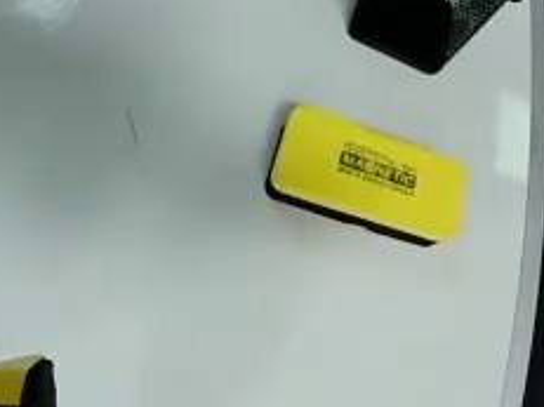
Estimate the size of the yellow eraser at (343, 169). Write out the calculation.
Physical span ~ 11.0 cm
Edge pixels: (279, 148), (462, 209)
Span in the image = sqrt((462 - 279)**2 + (209 - 148)**2) = 193 px
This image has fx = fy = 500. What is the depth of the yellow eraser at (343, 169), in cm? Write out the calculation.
Depth = focal length * physical span / span in the image = 500 * 11.0 / 193 = 28.5 cm
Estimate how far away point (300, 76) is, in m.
0.308
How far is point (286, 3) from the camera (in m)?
0.326
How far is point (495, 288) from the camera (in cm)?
30.0
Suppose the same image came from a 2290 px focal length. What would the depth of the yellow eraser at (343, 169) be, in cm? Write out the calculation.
Depth = focal length * physical span / span in the image = 2290 * 11.0 / 193 = 130.5 cm
